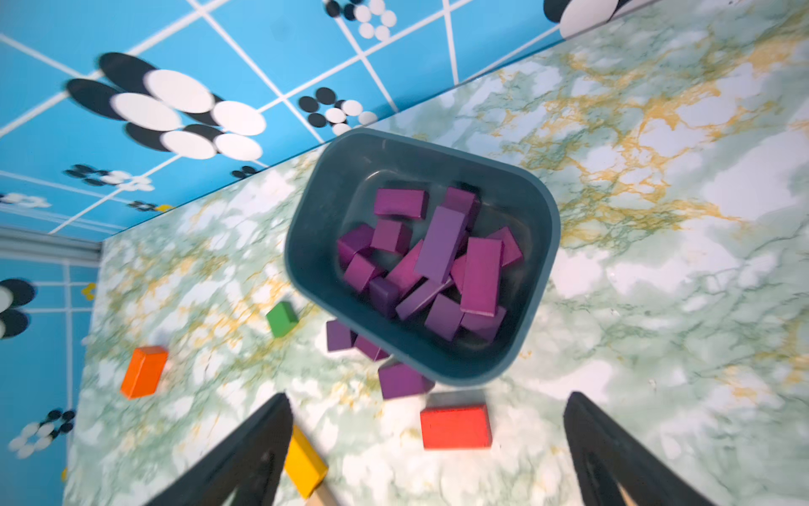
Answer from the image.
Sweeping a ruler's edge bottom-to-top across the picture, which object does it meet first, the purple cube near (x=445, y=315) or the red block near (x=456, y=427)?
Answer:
the red block
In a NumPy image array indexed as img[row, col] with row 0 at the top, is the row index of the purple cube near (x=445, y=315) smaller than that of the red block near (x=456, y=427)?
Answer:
yes
